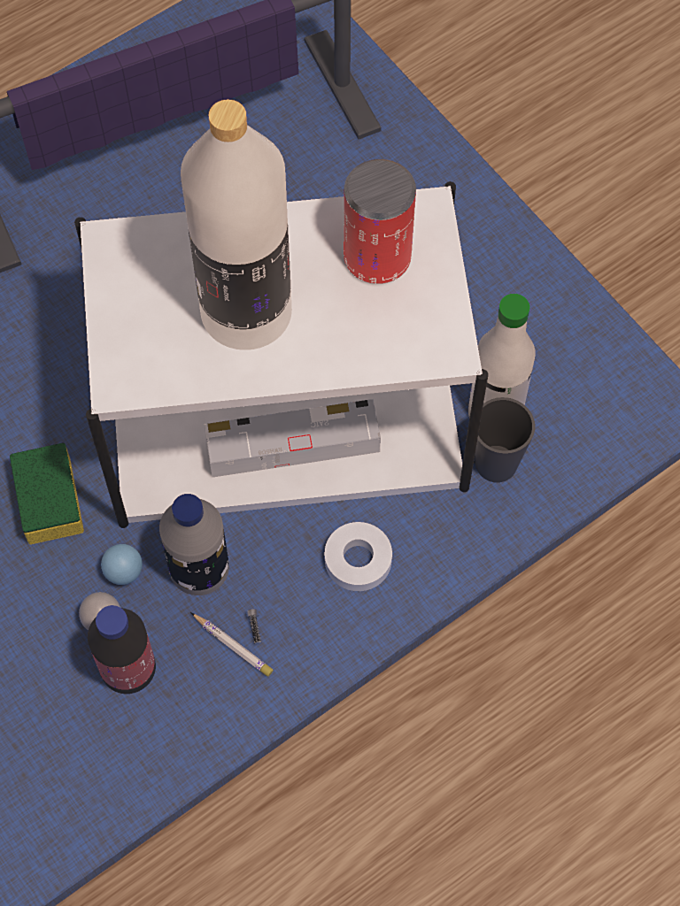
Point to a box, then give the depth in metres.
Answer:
(292, 438), 1.834 metres

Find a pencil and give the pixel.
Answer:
(234, 646)

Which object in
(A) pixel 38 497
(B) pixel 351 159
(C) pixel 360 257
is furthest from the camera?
(B) pixel 351 159

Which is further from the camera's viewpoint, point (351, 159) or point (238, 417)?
point (351, 159)

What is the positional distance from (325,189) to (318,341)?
1.434 ft

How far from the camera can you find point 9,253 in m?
1.979

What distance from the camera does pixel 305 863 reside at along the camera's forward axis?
2.503 m

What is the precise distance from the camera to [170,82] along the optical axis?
6.311 feet

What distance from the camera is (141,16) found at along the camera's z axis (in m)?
3.161

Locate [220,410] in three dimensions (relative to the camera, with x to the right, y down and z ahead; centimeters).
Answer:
(-13.0, -4.7, 189.0)

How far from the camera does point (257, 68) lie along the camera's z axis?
6.446 feet

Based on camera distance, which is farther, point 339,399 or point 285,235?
point 339,399

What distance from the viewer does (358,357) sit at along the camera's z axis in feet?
5.373

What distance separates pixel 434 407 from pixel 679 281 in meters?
1.158

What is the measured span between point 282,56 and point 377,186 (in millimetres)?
456

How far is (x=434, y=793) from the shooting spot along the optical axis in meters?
2.547

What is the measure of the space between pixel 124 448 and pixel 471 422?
1.303 ft

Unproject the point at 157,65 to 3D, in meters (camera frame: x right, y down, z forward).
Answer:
(-0.200, -0.425, 1.890)

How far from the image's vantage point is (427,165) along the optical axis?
2046 millimetres
